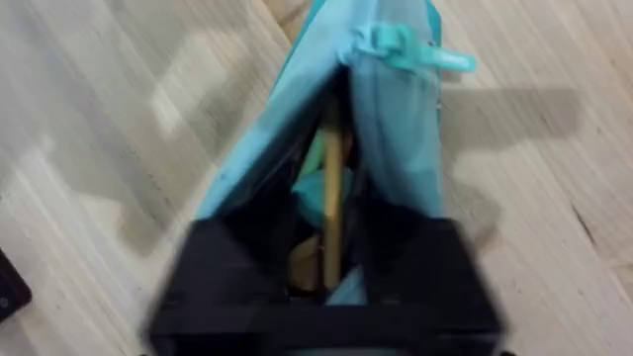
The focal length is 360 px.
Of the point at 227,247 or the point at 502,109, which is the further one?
the point at 502,109

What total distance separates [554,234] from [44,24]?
0.376 m

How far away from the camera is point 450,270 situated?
125 millimetres

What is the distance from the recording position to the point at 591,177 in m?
0.220

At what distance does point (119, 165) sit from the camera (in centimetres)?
26.7

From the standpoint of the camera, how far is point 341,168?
0.207 metres

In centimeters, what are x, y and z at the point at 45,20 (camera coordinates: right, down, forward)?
(-19.6, -10.9, 25.8)

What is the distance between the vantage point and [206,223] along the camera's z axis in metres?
0.156

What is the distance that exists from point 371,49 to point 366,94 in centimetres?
2.0

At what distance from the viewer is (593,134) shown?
21.7 cm

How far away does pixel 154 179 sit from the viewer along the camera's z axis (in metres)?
0.264

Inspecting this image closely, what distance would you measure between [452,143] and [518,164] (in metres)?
0.042

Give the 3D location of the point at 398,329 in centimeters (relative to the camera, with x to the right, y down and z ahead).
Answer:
(2.1, 4.2, 9.8)

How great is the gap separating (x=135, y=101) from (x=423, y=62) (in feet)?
0.651

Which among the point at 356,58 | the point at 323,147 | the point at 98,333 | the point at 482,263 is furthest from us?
the point at 98,333

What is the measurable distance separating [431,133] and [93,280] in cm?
27.7

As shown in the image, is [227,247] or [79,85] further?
[79,85]

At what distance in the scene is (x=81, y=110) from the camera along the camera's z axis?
0.264 metres

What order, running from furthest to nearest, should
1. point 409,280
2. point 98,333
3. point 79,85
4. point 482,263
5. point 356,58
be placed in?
point 98,333, point 79,85, point 482,263, point 356,58, point 409,280

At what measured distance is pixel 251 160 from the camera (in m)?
0.178

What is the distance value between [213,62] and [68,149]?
132mm

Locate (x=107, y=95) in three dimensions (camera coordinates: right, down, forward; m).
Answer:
(-0.153, -0.056, 0.259)

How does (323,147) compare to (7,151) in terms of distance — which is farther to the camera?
(7,151)
